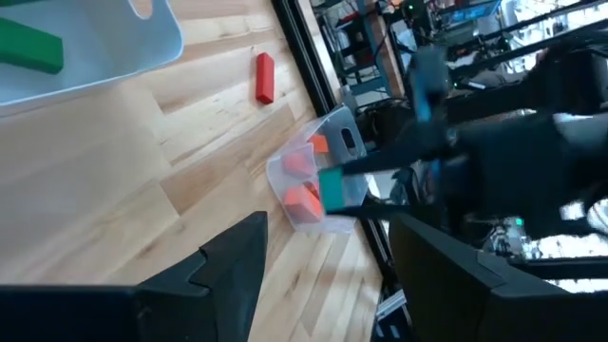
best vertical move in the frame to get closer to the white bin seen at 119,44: up
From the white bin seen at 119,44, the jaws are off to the right as seen in the photo.
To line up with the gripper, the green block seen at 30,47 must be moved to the right in this image.
